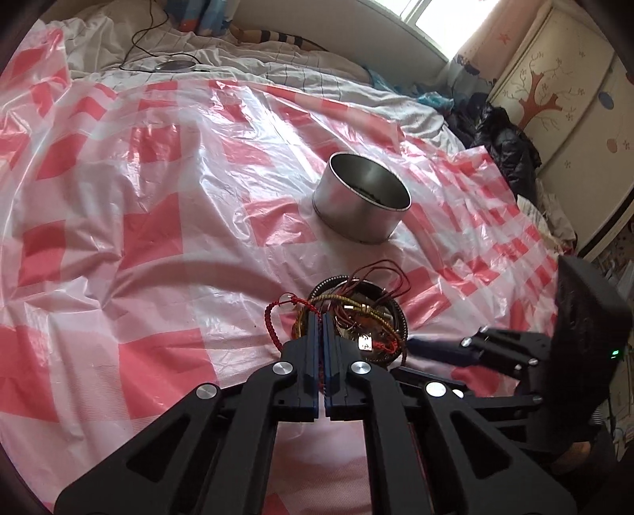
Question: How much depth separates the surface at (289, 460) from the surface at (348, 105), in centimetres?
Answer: 35.6 centimeters

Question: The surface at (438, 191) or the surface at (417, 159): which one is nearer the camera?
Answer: The surface at (438, 191)

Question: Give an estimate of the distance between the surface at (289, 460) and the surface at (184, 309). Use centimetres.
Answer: 10.7 centimeters

